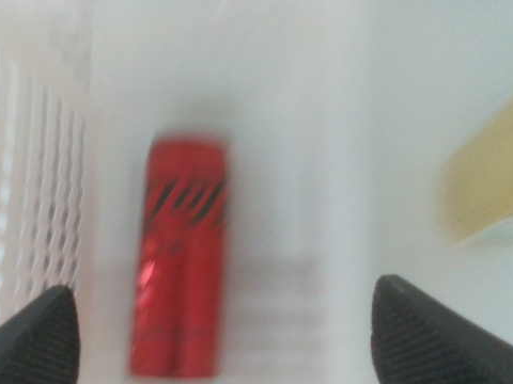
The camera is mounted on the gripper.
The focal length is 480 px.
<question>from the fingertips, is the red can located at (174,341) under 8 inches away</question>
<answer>Yes.</answer>
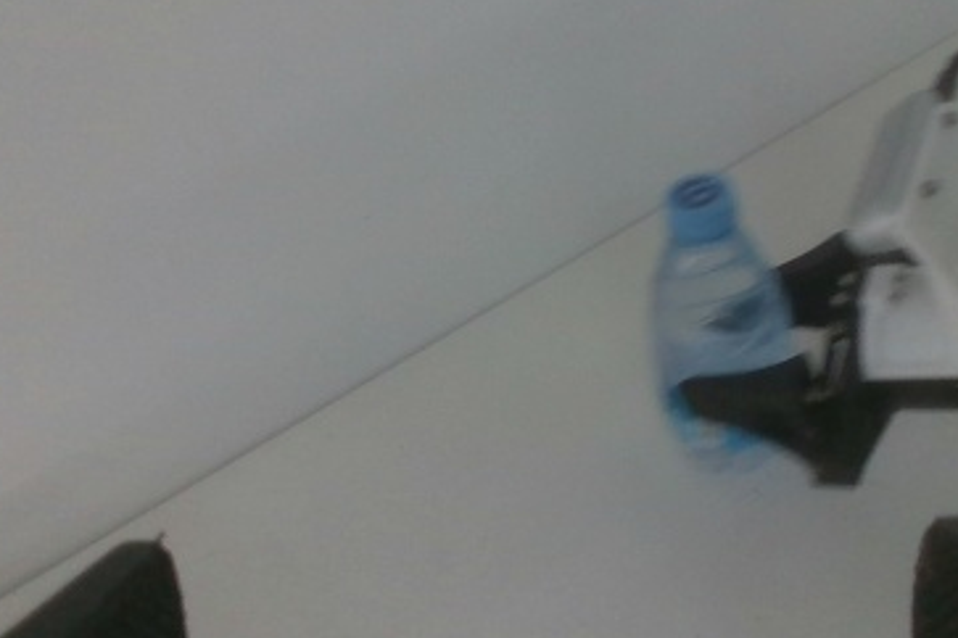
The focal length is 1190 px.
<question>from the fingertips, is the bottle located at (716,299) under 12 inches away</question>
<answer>No.</answer>
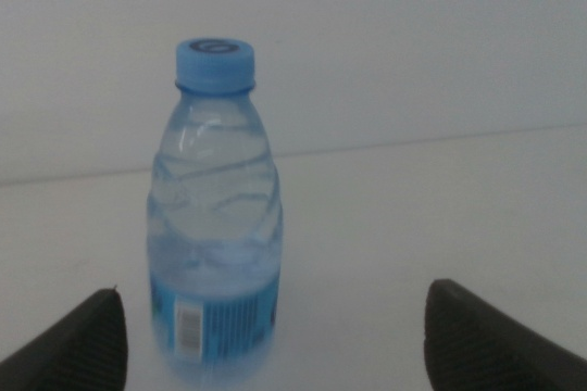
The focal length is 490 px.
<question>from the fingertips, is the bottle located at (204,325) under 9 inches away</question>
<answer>Yes.</answer>
